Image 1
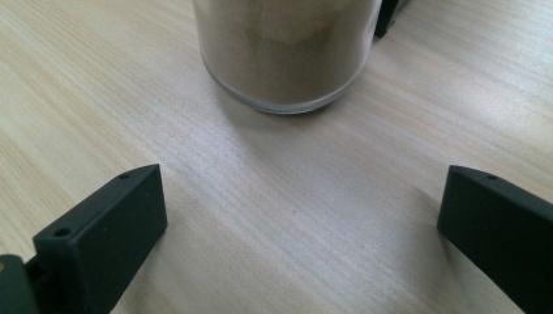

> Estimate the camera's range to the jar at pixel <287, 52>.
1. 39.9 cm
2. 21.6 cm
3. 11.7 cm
3
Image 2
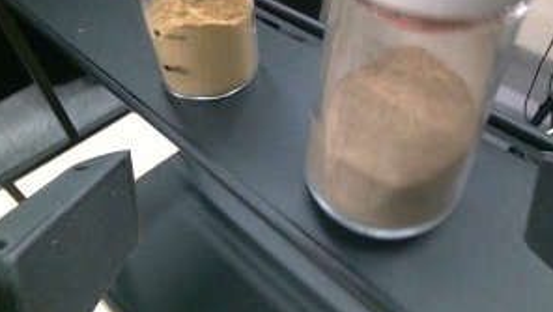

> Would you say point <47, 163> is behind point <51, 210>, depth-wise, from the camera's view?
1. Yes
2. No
1
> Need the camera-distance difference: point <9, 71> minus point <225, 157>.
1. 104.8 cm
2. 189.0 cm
1
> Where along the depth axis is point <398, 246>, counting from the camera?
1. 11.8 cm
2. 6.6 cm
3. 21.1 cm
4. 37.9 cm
3
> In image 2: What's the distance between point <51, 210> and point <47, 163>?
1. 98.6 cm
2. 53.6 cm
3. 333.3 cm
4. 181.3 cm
2
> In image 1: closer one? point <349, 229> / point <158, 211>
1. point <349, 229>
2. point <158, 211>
2
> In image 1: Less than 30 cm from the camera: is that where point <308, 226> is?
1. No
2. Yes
2
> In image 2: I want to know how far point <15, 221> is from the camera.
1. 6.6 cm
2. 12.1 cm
1
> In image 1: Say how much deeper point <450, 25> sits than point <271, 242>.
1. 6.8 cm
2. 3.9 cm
1
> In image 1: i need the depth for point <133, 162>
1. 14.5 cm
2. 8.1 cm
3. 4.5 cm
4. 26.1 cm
1
